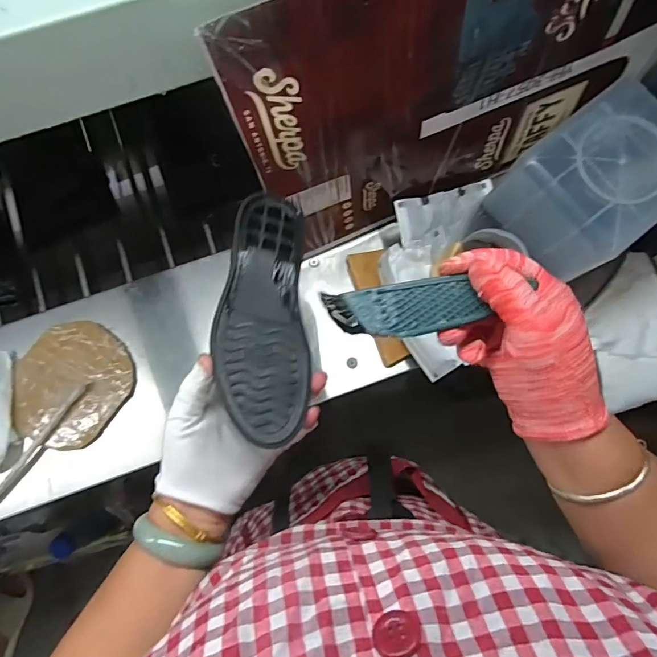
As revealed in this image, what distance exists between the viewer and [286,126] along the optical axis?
1.279 ft

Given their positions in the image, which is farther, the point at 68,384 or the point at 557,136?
the point at 68,384

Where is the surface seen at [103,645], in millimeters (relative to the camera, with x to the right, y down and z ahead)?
(-161, 226, 316)

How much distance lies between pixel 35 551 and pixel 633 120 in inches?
46.93

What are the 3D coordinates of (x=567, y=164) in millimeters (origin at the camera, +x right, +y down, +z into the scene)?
(226, -155, 418)

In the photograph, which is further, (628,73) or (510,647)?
(628,73)

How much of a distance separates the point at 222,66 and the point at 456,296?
24.3 cm

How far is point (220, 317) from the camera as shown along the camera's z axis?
0.344 meters

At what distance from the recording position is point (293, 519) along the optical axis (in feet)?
1.442

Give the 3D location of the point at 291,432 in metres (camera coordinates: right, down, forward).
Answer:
(-0.028, 0.079, 0.335)

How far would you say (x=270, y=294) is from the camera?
36.1 cm

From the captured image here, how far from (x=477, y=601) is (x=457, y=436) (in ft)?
1.796

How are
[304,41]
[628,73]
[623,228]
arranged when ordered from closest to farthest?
1. [304,41]
2. [623,228]
3. [628,73]

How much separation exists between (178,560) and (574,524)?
0.293 m

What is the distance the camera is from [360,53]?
1.152 feet

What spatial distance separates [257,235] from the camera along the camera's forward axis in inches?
14.51

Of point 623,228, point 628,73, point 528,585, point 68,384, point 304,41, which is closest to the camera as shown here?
point 528,585

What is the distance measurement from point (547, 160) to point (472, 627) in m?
0.395

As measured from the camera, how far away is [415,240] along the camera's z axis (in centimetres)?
54.2

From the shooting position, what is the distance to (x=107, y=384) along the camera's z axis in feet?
1.847

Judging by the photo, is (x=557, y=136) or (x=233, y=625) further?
(x=557, y=136)

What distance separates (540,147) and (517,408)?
0.279m

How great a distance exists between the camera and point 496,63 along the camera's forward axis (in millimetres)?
410
